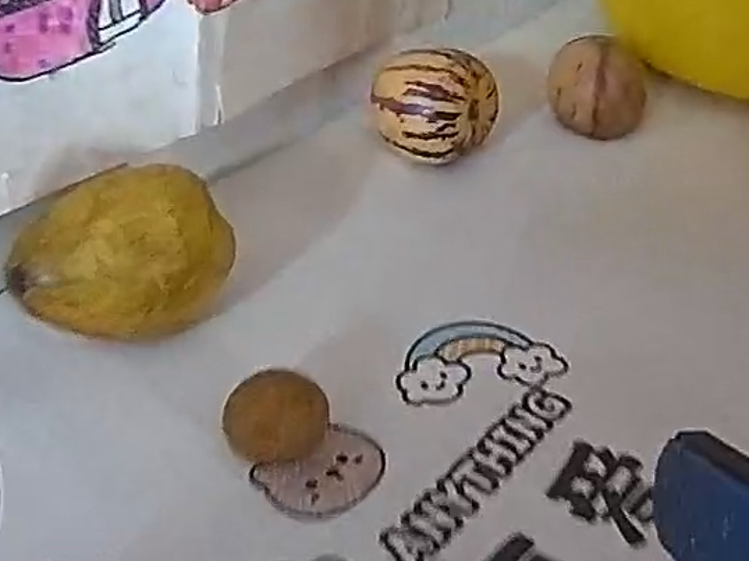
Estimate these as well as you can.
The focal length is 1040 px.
To place a cup beside the brown nut at (599, 89) on the side away from the big yellow fruit at (123, 252), should it go left or right of the brown nut at (599, 89) in the image?
1) right
2) left
1
Which edge should a side-to-side scan start from, right or left, if the big yellow fruit at (123, 252) is meant to come ahead of the striped fruit at (436, 106)?
1) right
2) left
2
Moving a pointer rightward across the image, is the striped fruit at (436, 106) reached after the small brown fruit at (276, 412)?
1) yes
2) no
1
Which side of the brown nut at (599, 89), right or left from the camera's view, can a gripper come in from sideways with no risk of bumping the small brown fruit at (276, 412)?
1) right
2) left
1
Would the small brown fruit at (276, 412) lead if the brown nut at (599, 89) and the small brown fruit at (276, 412) got reeled in toward the camera together?
1) no
2) yes
2
